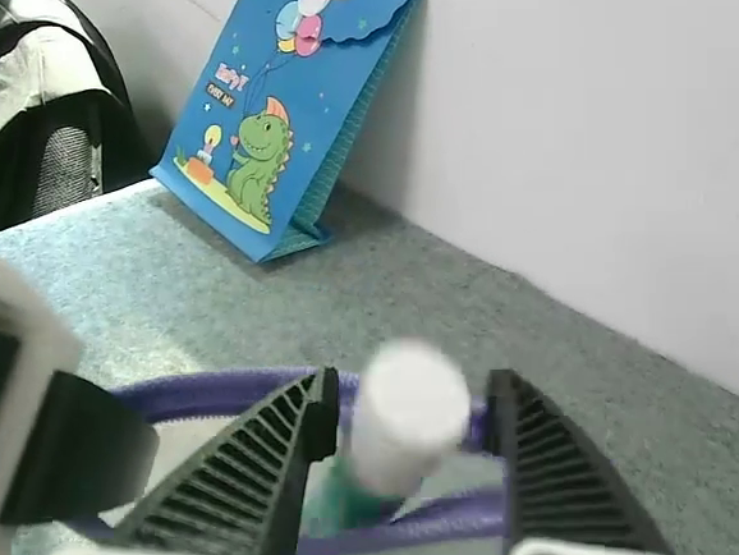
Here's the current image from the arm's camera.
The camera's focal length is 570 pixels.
Query: Would the blue gift bag at 284,105 be farther from the viewpoint than the glue stick at 404,413? Write 1 for yes and 0 for no.
Result: 1
Query: Less than 10 in from the camera: is that where the spot at 10,65 is? Write 1 for yes and 0 for no.
Result: 0
Query: For the spot at 609,76 and the spot at 357,69, whose distance to the camera is larger?
Result: The spot at 357,69.
Query: From where this photo was taken, how far away is the spot at 545,253?
Result: ~19 in.
Query: The spot at 662,429 — depth?
Result: ~15 in.
